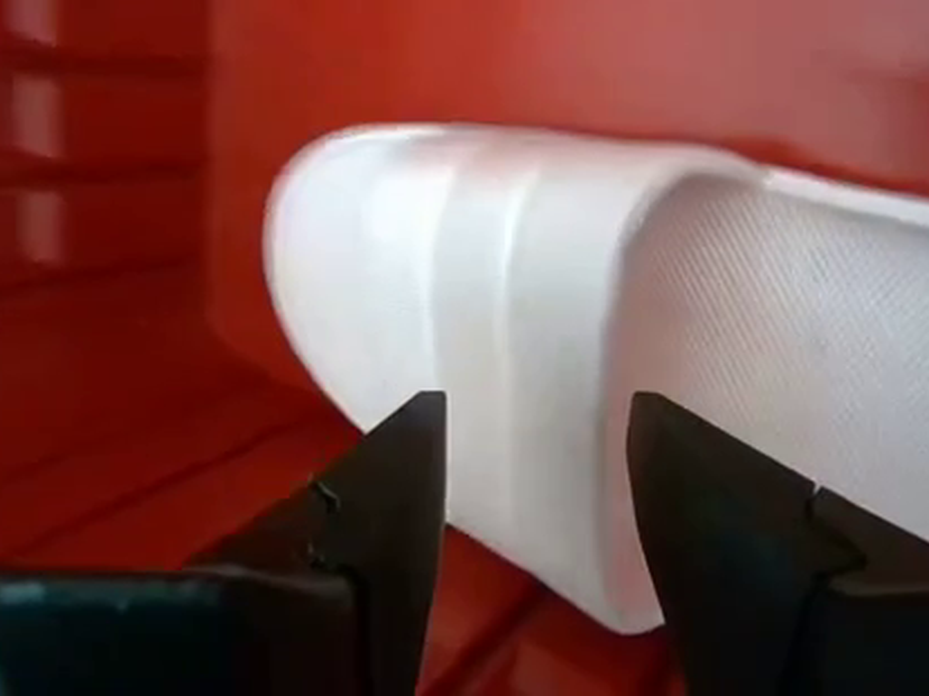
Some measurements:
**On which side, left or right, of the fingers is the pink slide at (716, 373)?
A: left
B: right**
B: right

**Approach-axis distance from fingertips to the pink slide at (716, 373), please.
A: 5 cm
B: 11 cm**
A: 5 cm

